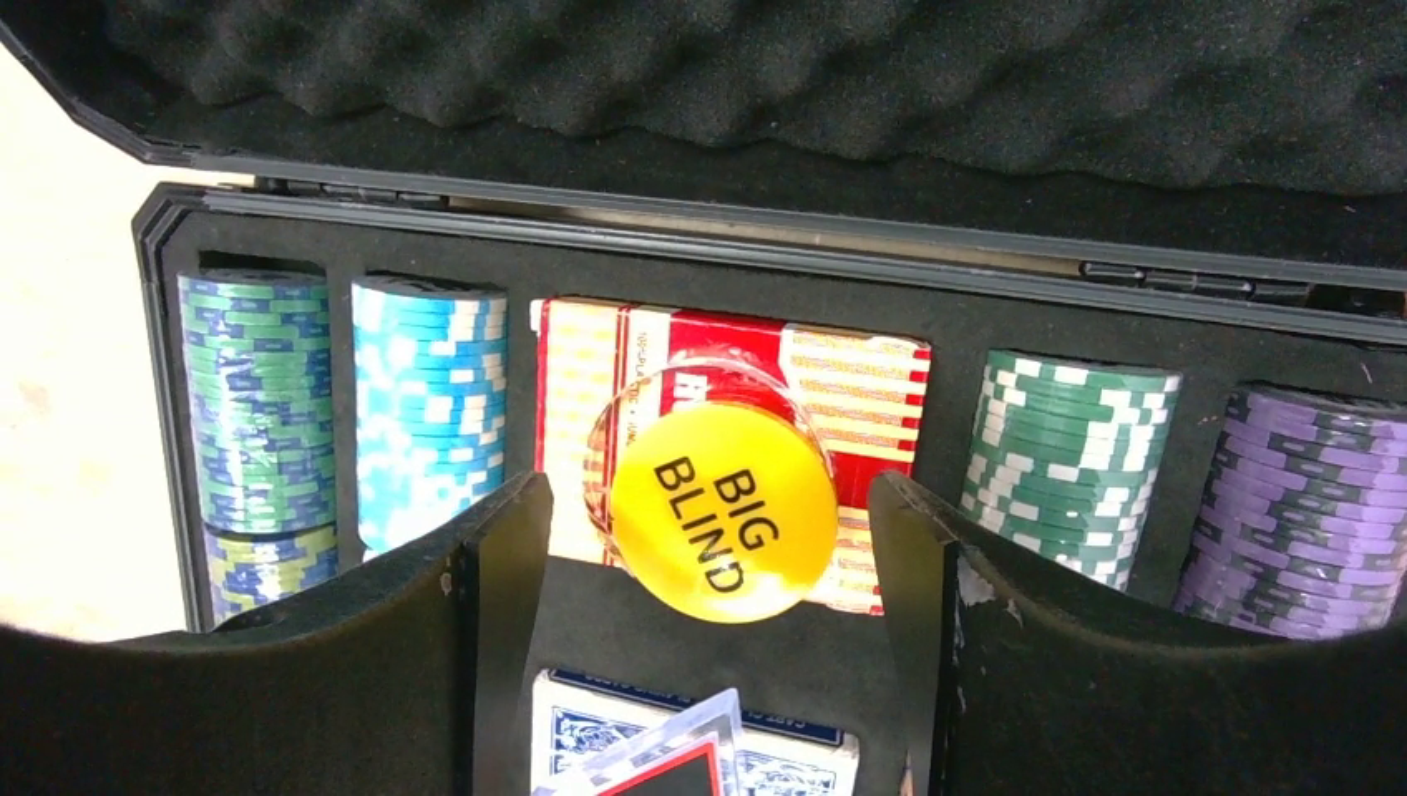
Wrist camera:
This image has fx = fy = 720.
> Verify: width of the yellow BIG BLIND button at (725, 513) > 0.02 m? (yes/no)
yes
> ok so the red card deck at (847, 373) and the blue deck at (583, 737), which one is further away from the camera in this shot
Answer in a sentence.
Depth comparison of the red card deck at (847, 373) and the blue deck at (583, 737): the farther is the blue deck.
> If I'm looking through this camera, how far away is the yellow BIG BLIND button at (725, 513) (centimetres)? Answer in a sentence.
From the viewpoint of this photo, the yellow BIG BLIND button at (725, 513) is 15.4 cm away.
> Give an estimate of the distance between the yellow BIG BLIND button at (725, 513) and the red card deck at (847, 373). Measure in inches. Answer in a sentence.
The yellow BIG BLIND button at (725, 513) and the red card deck at (847, 373) sit about 1.6 in from each other.
